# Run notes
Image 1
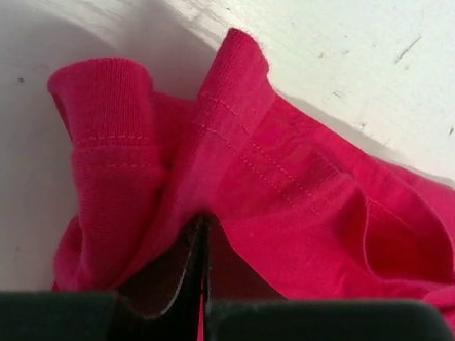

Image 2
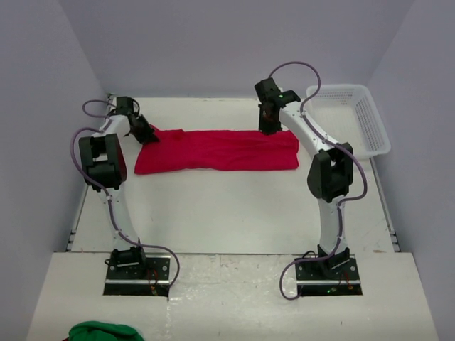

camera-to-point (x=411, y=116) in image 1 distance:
7.4 in.
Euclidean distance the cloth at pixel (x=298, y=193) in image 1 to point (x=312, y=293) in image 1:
2.5 in.
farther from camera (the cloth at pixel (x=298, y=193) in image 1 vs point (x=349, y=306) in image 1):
The cloth at pixel (x=298, y=193) in image 1.
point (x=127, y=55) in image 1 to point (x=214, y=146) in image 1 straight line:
1.6 in.
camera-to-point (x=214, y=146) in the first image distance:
5.3 in.
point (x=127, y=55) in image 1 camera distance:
4.4 in.
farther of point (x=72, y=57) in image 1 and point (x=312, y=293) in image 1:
Point (x=312, y=293) in image 1.
